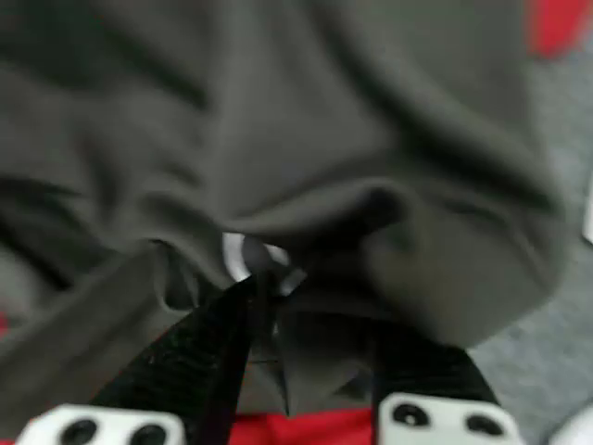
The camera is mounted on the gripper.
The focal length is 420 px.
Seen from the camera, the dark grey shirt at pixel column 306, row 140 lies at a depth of 12.7 centimetres.
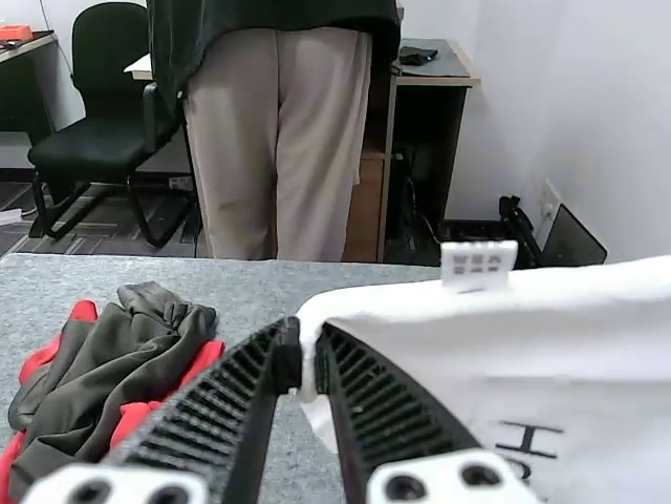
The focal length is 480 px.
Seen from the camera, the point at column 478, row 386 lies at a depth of 14.6 centimetres.
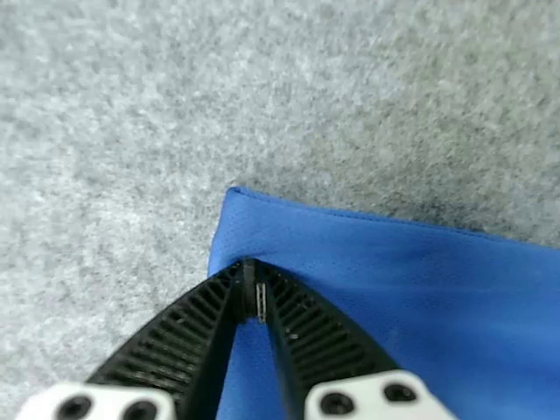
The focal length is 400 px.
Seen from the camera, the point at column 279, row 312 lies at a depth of 10.3 centimetres.
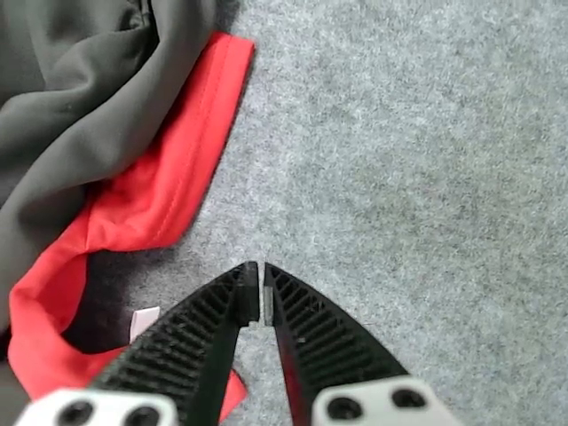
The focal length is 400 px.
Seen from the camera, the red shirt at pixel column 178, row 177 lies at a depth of 17.7 centimetres.
